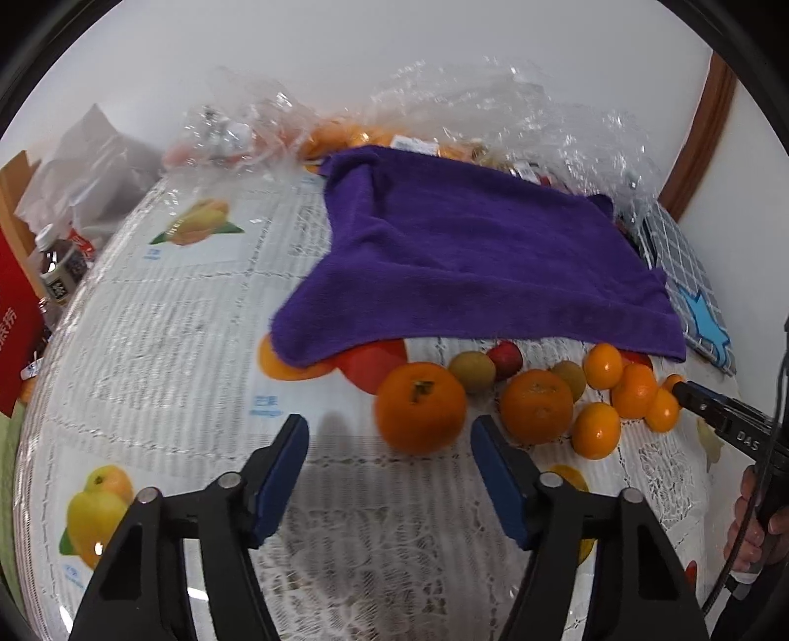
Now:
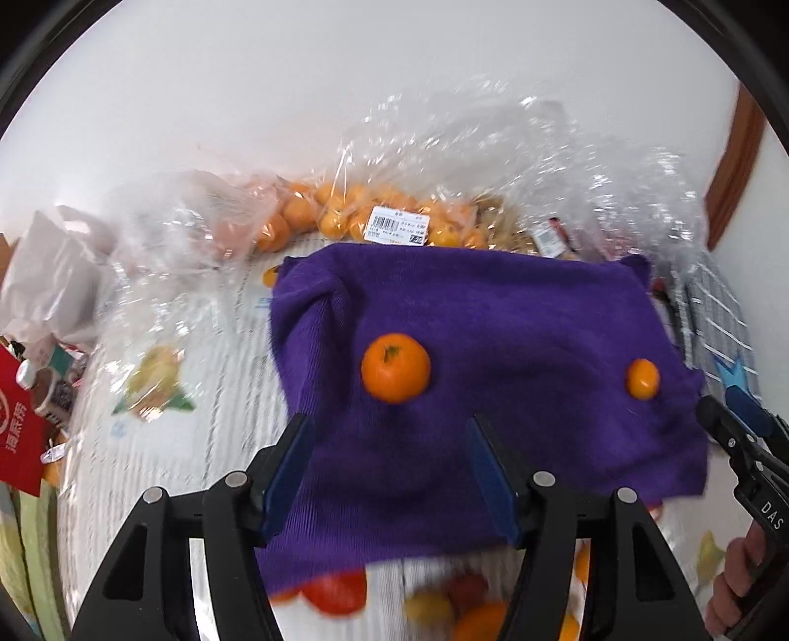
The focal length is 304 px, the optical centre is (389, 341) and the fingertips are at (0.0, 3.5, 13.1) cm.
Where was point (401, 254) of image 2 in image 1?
[419, 158]
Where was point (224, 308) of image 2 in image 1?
[271, 180]
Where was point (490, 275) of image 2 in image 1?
[484, 184]
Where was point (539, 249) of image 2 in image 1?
[520, 177]
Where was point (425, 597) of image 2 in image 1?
[464, 358]
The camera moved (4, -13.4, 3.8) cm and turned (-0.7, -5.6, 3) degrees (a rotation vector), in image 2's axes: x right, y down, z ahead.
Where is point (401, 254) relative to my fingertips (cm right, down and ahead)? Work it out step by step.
In image 1: (419, 158)
Lens distortion: too large to triangulate
Depth ≈ 23.9 cm
Right of the camera ≈ 1.0 cm
Down from the camera ≈ -7.0 cm
Offset = (right, down, depth) − fingertips = (1.0, -7.0, 23.9) − (0.0, 3.5, 13.1) = (1.0, -10.5, 10.8) cm
Would closing now pinch that exact spot? no
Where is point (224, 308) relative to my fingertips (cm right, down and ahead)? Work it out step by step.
In image 1: (271, 180)
Lens distortion: too large to triangulate
Depth ≈ 23.4 cm
Right of the camera ≈ -14.3 cm
Down from the camera ≈ -2.9 cm
Offset = (right, down, depth) − fingertips = (-14.3, -2.9, 23.4) − (0.0, 3.5, 13.1) = (-14.3, -6.4, 10.3) cm
Would closing now pinch that exact spot? no
